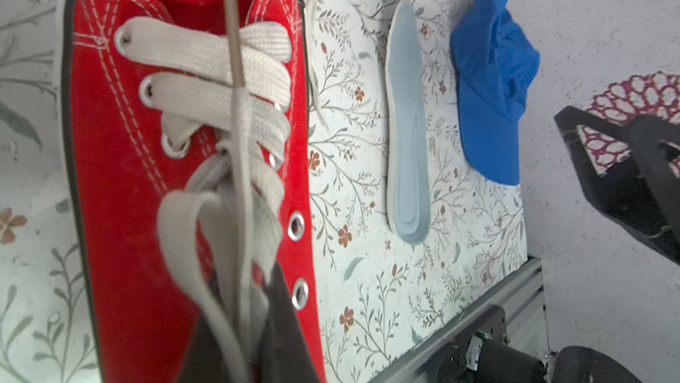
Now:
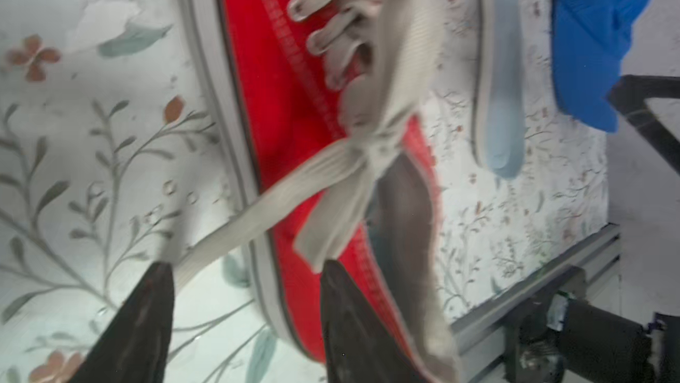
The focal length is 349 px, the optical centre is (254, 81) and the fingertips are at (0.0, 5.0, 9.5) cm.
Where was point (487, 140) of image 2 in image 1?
[398, 211]
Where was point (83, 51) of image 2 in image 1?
[44, 212]
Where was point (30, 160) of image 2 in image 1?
[2, 305]
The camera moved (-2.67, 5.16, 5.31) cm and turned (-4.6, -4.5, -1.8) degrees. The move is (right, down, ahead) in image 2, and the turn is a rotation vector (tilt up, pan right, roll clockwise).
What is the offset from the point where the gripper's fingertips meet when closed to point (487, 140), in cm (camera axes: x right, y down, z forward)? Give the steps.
In image 1: (398, 211)
Lens distortion: small
Without the rotation = (398, 211) rotated by (4.6, 4.5, 1.8) degrees = (423, 189)
Shift in x = 423 - 487 = -64 px
Pixels from centre = 423 - 254 = 169 px
Depth = (focal length * move right - pixels from centre * move ahead) / shift = (349 * (-2.67) - 169 * 5.31) / (-64) = (-931.83 - 897.39) / (-64) = -1829.22 / (-64) = 28.6 cm
Right of the camera ≈ 19.3 cm
Down from the camera ≈ 4.6 cm
From the fingertips = (right, down, depth) - fingertips = (19.3, 4.6, 28.6) - (0.0, 5.0, 9.5) = (19.3, -0.4, 19.1) cm
Would the fingertips close on that exact spot? no
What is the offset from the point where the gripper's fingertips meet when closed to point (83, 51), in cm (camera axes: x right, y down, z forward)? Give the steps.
In image 1: (44, 212)
Lens distortion: small, but non-square pixels can throw off triangulation
Depth ≈ 12.3 cm
Right of the camera = (x - centre x) * depth / focal length = (83 - 254) * 12.3 / 349 = -6.0 cm
Down from the camera = (y - centre y) * depth / focal length = (51 - 81) * 12.3 / 349 = -1.1 cm
From the fingertips = (right, down, depth) - fingertips = (-6.0, -1.1, 12.3) - (0.0, 5.0, 9.5) = (-6.0, -6.1, 2.8) cm
Would the fingertips close on that exact spot? no
